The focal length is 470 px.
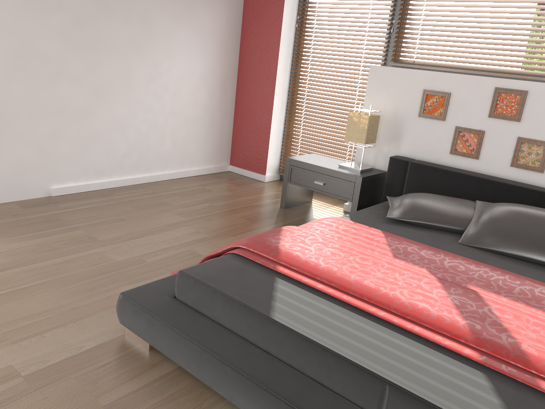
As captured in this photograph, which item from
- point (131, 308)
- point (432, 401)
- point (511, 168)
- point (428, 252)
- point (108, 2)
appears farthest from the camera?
point (108, 2)

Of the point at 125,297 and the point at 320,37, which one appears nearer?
the point at 125,297

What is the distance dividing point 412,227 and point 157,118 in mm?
2422

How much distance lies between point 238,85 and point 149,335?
11.1 ft

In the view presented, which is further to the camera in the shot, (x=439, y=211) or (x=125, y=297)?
(x=439, y=211)

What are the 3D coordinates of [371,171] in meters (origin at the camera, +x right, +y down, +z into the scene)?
(0.75, -0.25, 3.60)

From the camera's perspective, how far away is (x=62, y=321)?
1.99 m

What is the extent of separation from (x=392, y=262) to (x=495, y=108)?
1.70 m

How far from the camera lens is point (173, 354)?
171 cm

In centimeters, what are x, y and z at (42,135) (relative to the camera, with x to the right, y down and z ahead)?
(-164, -49, 337)

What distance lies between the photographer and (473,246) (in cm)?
252

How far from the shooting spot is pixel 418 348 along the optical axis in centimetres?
152

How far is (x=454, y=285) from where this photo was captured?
1.90m

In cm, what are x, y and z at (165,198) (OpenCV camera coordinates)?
(-86, -5, 380)

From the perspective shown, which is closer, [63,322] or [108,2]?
[63,322]

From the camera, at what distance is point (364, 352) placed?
1464mm

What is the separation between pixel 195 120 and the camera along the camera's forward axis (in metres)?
4.43

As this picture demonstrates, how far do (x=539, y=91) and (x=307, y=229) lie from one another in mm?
1833

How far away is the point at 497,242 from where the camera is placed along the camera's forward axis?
2462 mm

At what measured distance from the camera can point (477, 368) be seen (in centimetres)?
145

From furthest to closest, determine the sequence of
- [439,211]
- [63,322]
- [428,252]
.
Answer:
1. [439,211]
2. [428,252]
3. [63,322]

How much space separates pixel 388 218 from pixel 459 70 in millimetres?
1437

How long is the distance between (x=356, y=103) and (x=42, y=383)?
328 cm
